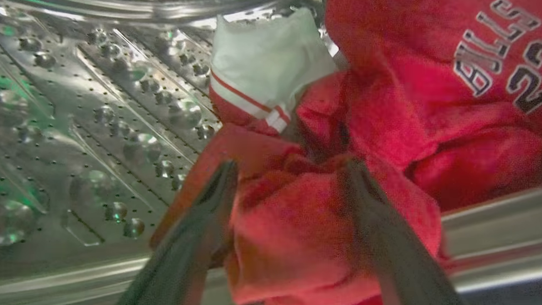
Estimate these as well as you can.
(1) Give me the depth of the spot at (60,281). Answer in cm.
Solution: About 11.1 cm.
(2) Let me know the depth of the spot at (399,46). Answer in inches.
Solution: About 5.7 in.
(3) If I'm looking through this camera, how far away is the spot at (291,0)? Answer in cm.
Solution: About 30.3 cm.
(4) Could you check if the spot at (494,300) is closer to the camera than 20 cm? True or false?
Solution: True.
